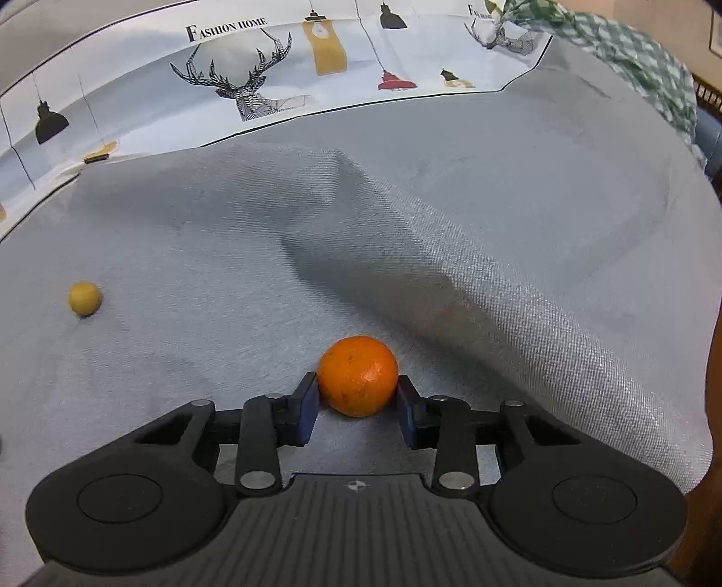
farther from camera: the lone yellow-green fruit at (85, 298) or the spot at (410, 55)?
spot at (410, 55)

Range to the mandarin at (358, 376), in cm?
12.8

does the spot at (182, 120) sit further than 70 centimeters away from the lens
No

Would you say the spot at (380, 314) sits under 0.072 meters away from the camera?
No

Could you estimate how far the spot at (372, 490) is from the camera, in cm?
5.5

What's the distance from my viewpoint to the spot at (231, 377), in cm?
16.0

